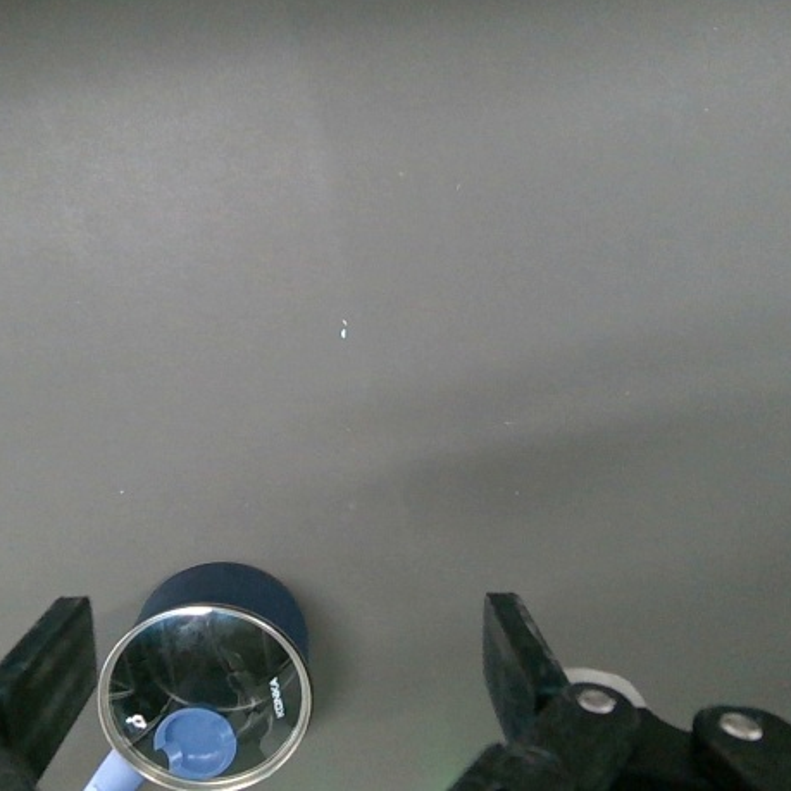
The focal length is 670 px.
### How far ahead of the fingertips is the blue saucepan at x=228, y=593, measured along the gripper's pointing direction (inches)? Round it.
15 inches along the approach axis.

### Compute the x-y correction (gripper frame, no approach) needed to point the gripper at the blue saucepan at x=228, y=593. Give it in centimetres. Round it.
You'd move 8 centimetres left and 15 centimetres down.

